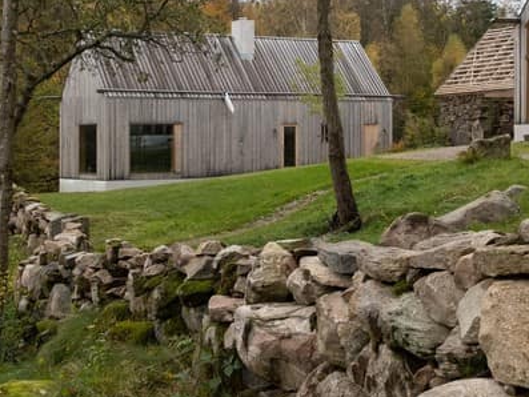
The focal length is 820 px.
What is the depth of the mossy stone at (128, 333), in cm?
711.7
